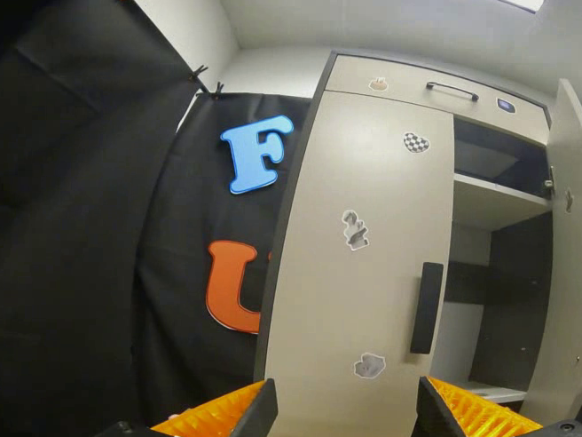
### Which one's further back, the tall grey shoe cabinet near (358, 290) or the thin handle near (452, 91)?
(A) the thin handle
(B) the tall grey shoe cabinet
A

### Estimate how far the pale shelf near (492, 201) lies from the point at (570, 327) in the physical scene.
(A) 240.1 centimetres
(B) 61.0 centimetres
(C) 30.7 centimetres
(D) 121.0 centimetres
C

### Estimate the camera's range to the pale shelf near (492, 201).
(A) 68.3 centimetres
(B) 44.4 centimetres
B

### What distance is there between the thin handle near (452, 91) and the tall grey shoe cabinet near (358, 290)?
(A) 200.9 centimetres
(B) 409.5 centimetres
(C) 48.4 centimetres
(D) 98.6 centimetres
C

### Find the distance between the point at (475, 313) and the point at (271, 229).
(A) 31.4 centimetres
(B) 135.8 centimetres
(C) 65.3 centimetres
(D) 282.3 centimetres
C

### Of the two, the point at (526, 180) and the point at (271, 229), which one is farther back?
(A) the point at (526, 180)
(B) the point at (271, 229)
B

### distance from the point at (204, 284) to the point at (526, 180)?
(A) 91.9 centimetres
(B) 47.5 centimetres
A

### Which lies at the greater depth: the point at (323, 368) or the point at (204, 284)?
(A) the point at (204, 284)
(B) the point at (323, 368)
A

